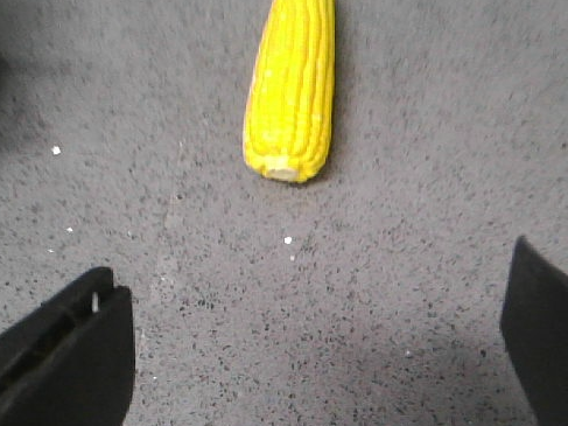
For the fingertips to be even with the corn @ 289,103, the arm must advance 21.7 cm.
The lateral correction needed for the corn @ 289,103 is to the left.
